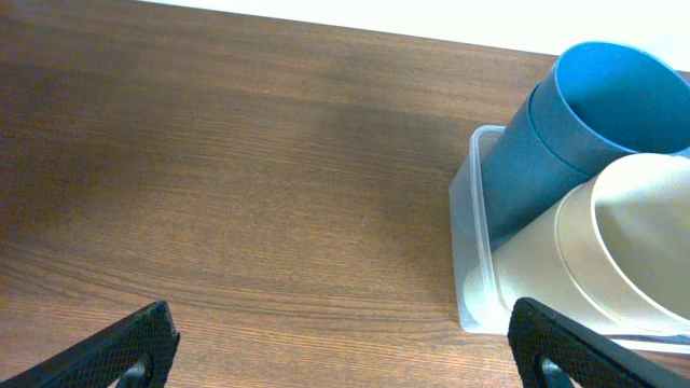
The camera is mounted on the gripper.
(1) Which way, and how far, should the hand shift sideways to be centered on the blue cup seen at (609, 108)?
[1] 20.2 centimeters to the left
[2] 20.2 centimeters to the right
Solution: [2] 20.2 centimeters to the right
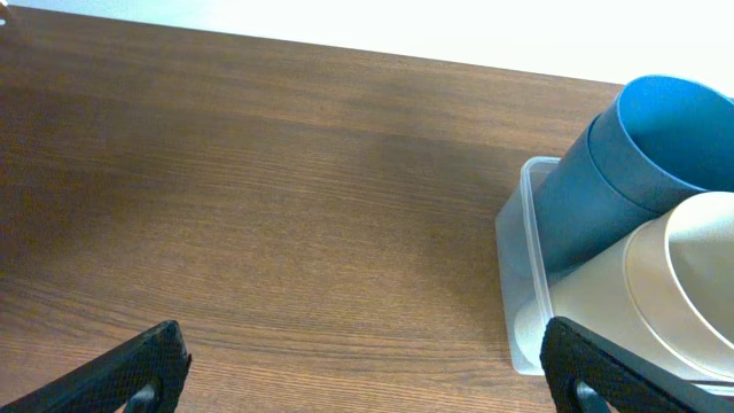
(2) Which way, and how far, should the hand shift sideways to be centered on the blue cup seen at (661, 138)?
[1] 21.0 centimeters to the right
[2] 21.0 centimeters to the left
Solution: [1] 21.0 centimeters to the right
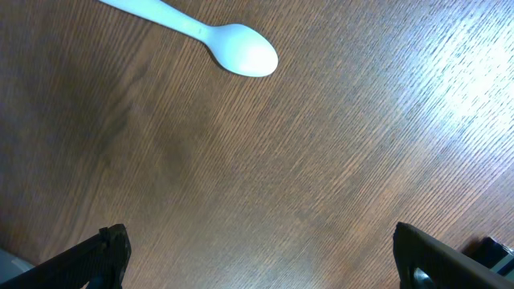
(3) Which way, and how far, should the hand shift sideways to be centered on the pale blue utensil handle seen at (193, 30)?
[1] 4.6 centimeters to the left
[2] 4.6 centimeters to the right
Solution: [1] 4.6 centimeters to the left
